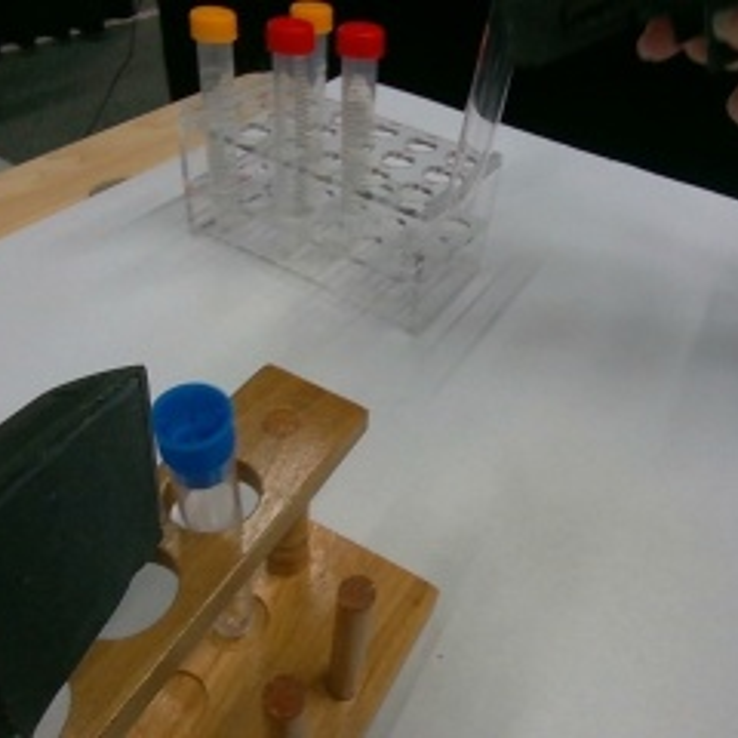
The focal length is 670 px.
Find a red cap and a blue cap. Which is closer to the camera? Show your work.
Red cap: at (361, 41), depth ≈ 30.4 cm
Blue cap: at (192, 407), depth ≈ 13.5 cm
Depths: 13.5 < 30.4
Answer: blue cap
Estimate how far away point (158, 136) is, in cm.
52.1
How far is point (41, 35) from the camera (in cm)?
210.8
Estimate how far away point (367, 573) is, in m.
0.229
